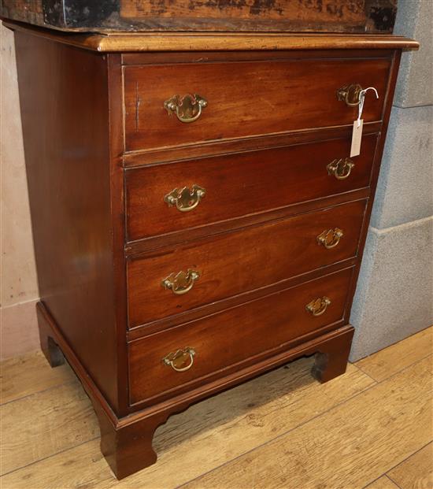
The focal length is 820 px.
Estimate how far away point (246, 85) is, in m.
1.59
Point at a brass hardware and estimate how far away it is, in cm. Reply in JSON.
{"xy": [186, 106], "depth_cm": 152.9}
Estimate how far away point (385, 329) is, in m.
2.28
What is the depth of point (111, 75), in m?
1.44
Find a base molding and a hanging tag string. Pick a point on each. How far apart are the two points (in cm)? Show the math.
Base molding: pixel (145, 422), depth: about 179.4 cm
Hanging tag string: pixel (361, 101), depth: about 177.0 cm
Offset in the image plane: about 83.6 cm
Depth offset = 179.4 - 177.0 = 2.4 cm
Straight-line distance = sqrt(offset in the image plane^2 + depth offset^2) = sqrt(83.6^2 + 2.4^2) = 83.6 cm
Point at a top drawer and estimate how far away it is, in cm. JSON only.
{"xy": [245, 98], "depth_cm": 159.9}
